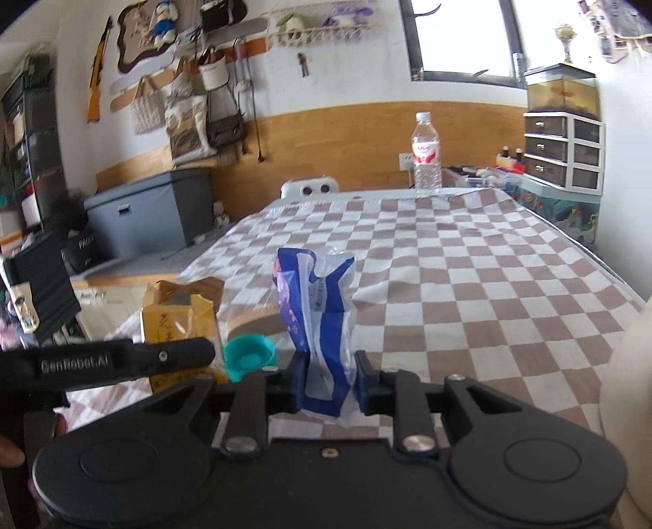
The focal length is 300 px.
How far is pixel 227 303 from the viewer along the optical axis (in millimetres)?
359

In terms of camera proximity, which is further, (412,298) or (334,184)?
(334,184)

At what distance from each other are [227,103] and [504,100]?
141.7 cm

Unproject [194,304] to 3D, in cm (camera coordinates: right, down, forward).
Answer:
(-10.1, 1.6, 20.5)

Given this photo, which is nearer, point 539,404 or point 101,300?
point 539,404

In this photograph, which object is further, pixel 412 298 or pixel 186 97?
pixel 186 97

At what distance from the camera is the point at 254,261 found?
0.474 meters

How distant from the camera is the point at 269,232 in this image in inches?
23.39

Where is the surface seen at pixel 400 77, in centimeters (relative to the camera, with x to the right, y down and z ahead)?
(32.4, -98.2, 118.6)

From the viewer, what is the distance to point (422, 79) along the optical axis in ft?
3.870

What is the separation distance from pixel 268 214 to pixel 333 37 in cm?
110.6

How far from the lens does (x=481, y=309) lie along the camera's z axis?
28.5 centimetres

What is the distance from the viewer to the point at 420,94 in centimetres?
121.1

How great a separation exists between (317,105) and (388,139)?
1.265 ft

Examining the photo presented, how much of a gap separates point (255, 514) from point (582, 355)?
0.282 m

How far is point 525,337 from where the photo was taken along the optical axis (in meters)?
0.234

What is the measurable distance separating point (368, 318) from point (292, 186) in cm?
94.0

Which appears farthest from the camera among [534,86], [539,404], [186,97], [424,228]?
[186,97]

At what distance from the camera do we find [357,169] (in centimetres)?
141.9

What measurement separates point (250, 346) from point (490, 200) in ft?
1.884

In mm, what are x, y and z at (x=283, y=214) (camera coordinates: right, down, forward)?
(-113, -157, 678)

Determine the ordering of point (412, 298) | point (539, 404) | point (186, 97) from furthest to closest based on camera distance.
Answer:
point (186, 97) → point (412, 298) → point (539, 404)

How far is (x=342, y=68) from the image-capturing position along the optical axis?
1.194m
